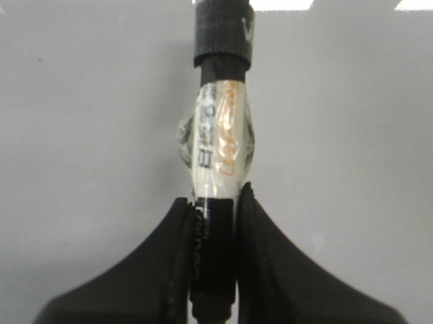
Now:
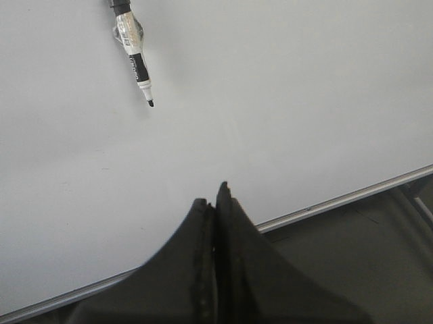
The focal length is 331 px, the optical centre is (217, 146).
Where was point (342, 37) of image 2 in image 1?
out of view
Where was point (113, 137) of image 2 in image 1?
hidden
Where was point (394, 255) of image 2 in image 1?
out of view
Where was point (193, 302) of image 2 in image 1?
on the gripper
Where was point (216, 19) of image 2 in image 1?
[392, 136]
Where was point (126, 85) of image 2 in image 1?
hidden
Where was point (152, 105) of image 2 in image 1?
hidden
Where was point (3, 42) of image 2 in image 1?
out of view
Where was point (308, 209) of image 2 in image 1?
out of view
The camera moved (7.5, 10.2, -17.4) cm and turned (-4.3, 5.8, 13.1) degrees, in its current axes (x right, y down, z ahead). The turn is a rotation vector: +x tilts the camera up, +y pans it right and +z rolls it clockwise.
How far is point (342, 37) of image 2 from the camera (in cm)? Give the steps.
In image 1: out of view, so can't triangulate
Estimated depth ≈ 42.1 cm
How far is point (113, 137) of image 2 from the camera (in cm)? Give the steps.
In image 1: hidden, so can't triangulate
Estimated depth ≈ 38.4 cm
